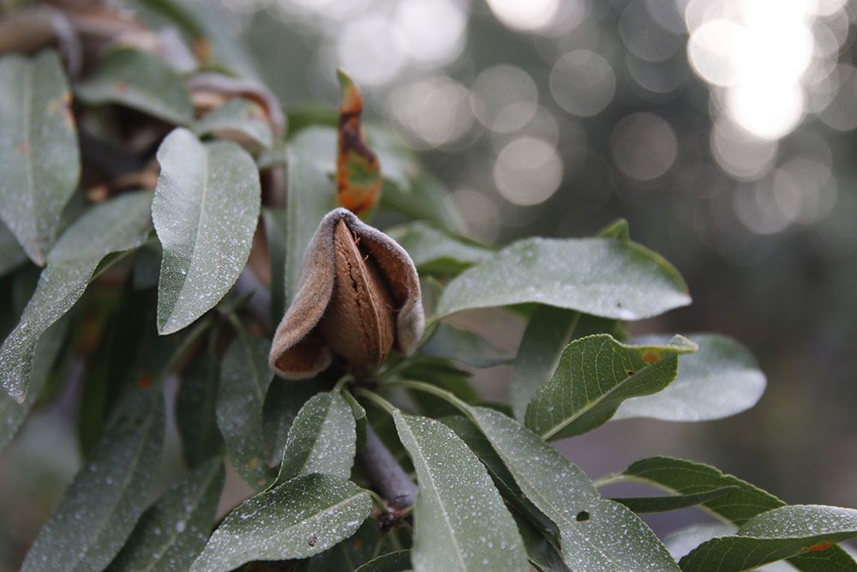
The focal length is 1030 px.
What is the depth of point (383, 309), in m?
0.212
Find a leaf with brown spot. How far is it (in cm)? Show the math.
Location: (355, 155)
Edges: (341, 69), (362, 213)
Apparent size = sqrt((362 - 341)^2 + (213 - 69)^2) = 146 px
Real size: about 3.4 cm
Depth = focal length * real size / apparent size = 1030 * 3.4 / 146 = 24.0 cm
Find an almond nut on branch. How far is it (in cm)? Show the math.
Location: (348, 301)
Edges: (300, 378), (389, 237)
Apparent size = sqrt((389 - 300)^2 + (378 - 237)^2) = 167 px
Real size: about 3.4 cm
Depth = focal length * real size / apparent size = 1030 * 3.4 / 167 = 21.0 cm
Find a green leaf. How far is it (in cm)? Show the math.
Location: (571, 279)
Edges: (447, 286), (680, 279)
Apparent size = sqrt((680 - 447)^2 + (286 - 279)^2) = 233 px
Real size: about 5.3 cm
Depth = focal length * real size / apparent size = 1030 * 5.3 / 233 = 23.4 cm
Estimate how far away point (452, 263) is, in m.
0.256
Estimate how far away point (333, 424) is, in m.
0.201
